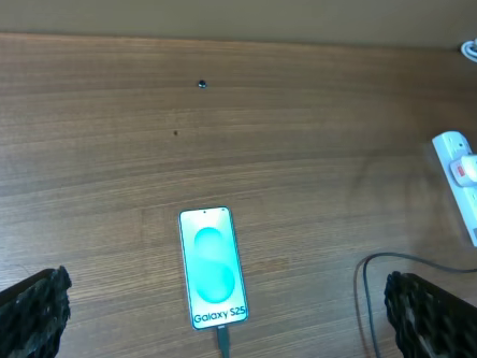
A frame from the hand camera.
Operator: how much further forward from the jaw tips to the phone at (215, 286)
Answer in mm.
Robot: Approximately 251 mm.
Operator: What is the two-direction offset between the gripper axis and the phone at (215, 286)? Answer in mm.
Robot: Left by 23 mm and down by 253 mm.
